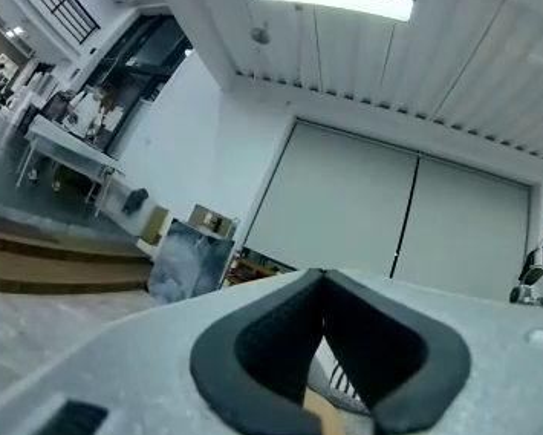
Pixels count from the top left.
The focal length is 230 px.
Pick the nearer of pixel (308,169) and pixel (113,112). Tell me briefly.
Should be pixel (308,169).
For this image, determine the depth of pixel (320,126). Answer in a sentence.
The depth is 290 cm.
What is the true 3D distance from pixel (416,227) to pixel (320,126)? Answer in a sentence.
It comes to 183 cm.
